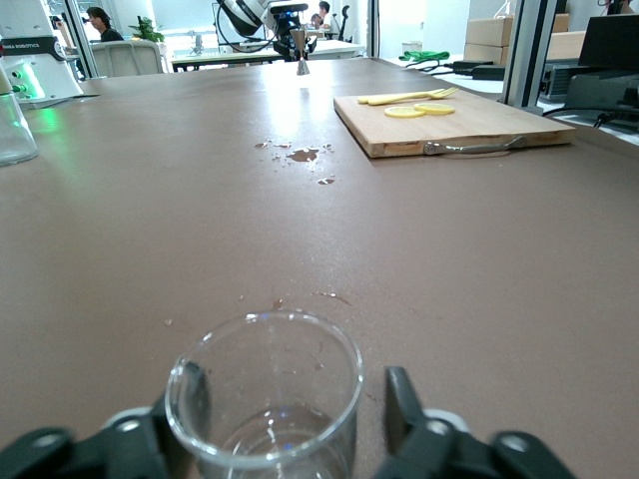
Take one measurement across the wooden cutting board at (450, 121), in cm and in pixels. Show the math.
Actual span ≈ 24.6 cm
Edges: (349, 127), (541, 117)
Span in the image = √((541 − 349)² + (127 − 117)²) = 192 px
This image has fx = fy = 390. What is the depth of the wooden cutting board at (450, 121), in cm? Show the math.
Depth = focal length × actual span / span in the image = 390 × 24.6 / 192 = 50.0 cm
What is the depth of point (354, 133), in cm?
50.3
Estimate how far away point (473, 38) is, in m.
1.20
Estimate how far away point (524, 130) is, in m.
0.44
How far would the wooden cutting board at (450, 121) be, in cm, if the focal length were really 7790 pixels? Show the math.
Depth = focal length × actual span / span in the image = 7790 × 24.6 / 192 = 998.1 cm
